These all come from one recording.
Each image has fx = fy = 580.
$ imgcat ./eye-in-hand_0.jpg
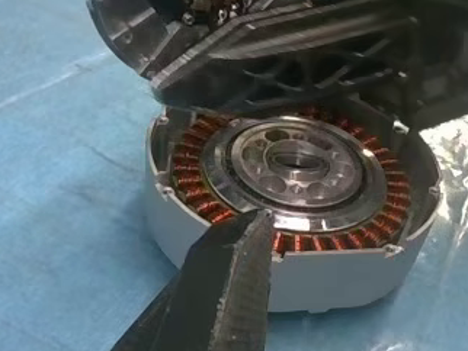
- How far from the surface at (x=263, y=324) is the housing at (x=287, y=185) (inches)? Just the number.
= 3.0
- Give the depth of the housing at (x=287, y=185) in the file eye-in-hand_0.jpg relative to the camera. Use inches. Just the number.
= 6.6
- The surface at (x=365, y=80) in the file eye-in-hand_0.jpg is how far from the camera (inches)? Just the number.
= 6.0
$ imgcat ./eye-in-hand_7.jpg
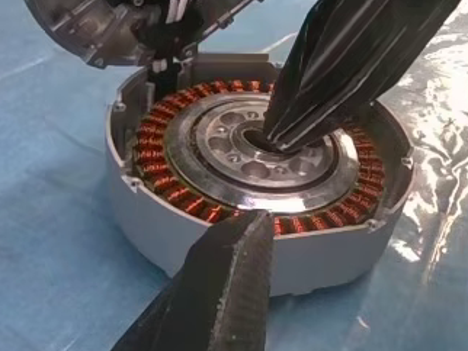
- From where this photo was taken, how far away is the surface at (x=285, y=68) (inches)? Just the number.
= 6.5
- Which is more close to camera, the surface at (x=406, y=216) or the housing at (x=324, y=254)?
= housing at (x=324, y=254)
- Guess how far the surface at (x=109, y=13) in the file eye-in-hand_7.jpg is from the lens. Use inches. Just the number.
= 6.5
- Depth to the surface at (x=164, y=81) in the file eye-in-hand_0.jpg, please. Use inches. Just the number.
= 5.8
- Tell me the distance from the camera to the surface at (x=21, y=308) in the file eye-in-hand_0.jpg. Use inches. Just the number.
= 6.5
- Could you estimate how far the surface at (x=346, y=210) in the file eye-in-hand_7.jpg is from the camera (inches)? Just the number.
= 6.2
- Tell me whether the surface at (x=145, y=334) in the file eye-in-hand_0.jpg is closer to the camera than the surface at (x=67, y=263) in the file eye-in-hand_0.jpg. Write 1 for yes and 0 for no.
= 1
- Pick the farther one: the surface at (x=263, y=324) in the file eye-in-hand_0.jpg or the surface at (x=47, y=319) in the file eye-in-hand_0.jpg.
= surface at (x=47, y=319) in the file eye-in-hand_0.jpg
